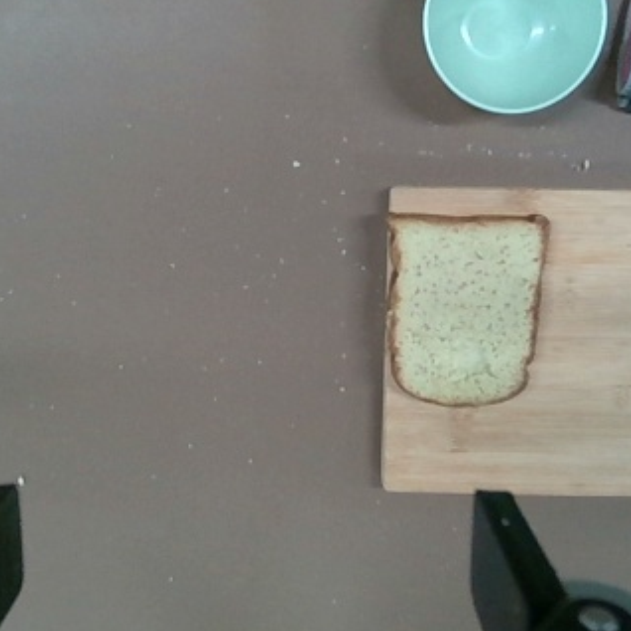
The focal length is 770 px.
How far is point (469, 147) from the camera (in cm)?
56.9
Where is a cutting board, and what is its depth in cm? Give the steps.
Position in the image: (606, 419)
Endpoints: (608, 494), (615, 191)
Size in pixels = √((615 − 608)² + (494 − 191)²) = 303 px
Actual size ≈ 23.7 cm
Depth = focal length × actual size / size in pixels = 770 × 23.7 / 303 = 60.2 cm
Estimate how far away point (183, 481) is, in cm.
61.7
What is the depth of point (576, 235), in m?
0.562
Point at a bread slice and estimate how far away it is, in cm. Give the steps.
Position in the image: (465, 294)
Endpoints: (465, 406), (469, 217)
Size in pixels = √((469 − 465)² + (406 − 217)²) = 189 px
Actual size ≈ 14.1 cm
Depth = focal length × actual size / size in pixels = 770 × 14.1 / 189 = 57.4 cm
